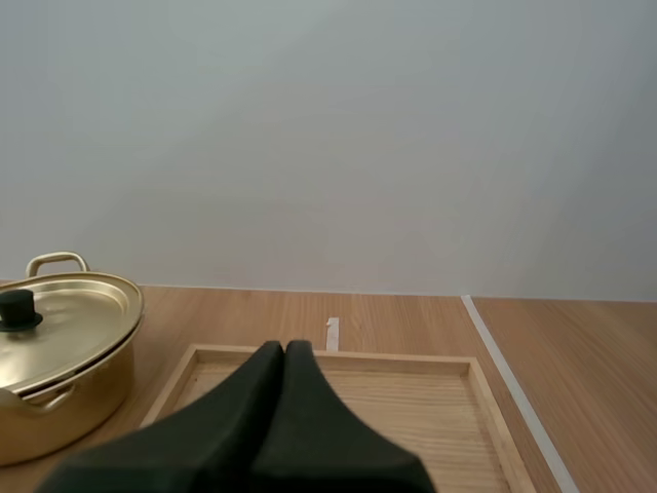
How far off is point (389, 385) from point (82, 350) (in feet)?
0.784

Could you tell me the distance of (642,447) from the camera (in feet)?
0.971

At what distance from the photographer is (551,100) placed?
40.3cm

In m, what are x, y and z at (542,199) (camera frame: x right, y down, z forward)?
(0.239, -0.057, 0.447)

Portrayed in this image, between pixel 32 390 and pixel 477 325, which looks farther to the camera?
pixel 477 325

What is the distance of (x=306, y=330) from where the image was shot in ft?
1.412

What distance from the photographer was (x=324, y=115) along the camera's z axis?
0.419m

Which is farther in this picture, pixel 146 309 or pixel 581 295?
pixel 581 295

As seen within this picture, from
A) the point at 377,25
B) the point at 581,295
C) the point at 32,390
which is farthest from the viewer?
the point at 581,295

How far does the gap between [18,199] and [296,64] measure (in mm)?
370

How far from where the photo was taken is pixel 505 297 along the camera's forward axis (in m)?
0.500

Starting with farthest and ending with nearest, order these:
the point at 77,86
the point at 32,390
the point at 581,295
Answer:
the point at 581,295 > the point at 77,86 > the point at 32,390

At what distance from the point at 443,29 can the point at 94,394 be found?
0.434 meters

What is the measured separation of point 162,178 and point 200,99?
0.335 feet

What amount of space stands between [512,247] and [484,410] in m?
0.231

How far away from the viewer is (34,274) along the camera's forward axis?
1.236 ft

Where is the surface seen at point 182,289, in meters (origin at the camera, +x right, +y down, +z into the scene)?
(-0.190, 0.050, 0.508)

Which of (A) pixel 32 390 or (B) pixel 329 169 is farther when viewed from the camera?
(B) pixel 329 169

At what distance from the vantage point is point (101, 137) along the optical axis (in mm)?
437

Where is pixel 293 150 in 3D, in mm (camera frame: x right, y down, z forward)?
(-42, -110, 436)

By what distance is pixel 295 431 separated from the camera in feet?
0.211

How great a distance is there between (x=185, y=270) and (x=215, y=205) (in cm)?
9.9

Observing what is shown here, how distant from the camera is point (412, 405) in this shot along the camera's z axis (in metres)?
0.320
